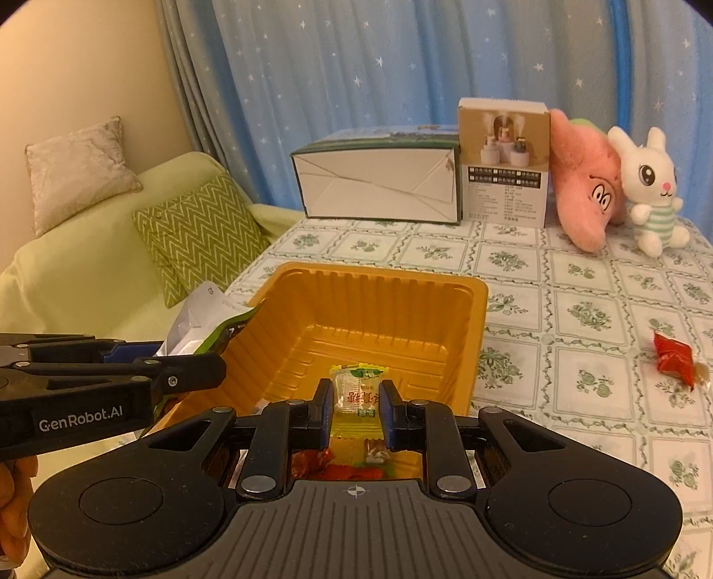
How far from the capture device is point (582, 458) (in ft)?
0.185

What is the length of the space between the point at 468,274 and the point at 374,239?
16.0 centimetres

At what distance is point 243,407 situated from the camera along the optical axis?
0.926 ft

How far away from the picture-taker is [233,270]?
109.8 centimetres

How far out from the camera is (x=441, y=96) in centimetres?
69.0

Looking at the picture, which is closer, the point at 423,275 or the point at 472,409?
the point at 472,409

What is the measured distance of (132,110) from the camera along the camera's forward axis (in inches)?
39.69

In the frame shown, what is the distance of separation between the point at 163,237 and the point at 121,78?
0.831 metres

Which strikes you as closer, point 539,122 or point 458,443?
point 458,443

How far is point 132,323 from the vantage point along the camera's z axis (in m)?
1.019

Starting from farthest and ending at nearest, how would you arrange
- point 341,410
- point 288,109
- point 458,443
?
point 288,109
point 341,410
point 458,443

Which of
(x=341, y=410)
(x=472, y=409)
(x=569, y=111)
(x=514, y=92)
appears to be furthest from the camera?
(x=514, y=92)

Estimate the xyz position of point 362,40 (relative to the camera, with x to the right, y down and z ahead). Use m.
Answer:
(0.017, -0.670, 0.635)

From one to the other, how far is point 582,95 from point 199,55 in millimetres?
1284

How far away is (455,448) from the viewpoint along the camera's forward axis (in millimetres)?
69

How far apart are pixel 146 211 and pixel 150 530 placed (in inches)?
48.62

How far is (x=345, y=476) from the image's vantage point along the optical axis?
21.3 centimetres

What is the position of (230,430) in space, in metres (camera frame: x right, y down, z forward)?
(-0.034, 0.033, 0.081)

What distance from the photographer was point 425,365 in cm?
29.9

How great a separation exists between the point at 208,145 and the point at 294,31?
718 millimetres

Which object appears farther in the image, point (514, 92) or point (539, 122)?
point (514, 92)

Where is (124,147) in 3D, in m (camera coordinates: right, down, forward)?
(-0.977, -0.682, 1.038)

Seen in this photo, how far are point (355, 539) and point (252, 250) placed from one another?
3.890 ft
